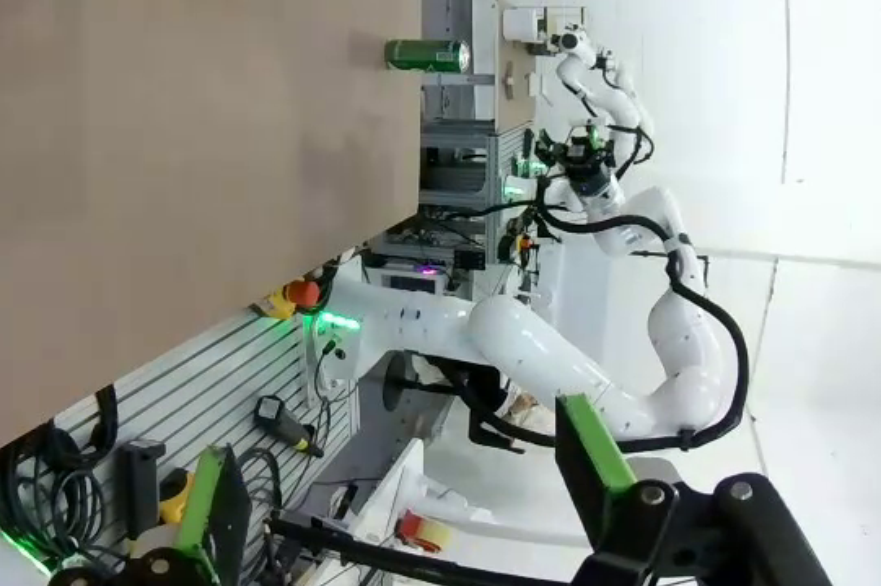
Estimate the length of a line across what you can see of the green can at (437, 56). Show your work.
Real size ~ 14.2 cm
Edge pixels: (384, 53), (469, 58)
Apparent size = sqrt((469 - 384)**2 + (58 - 53)**2) = 85 px
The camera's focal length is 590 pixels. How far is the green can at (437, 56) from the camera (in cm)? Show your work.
Depth = focal length * real size / apparent size = 590 * 14.2 / 85 = 98.6 cm
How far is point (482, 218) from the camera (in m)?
2.96
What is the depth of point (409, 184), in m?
1.13
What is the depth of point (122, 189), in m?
0.47
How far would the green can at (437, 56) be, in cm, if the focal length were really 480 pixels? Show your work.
Depth = focal length * real size / apparent size = 480 * 14.2 / 85 = 80.2 cm
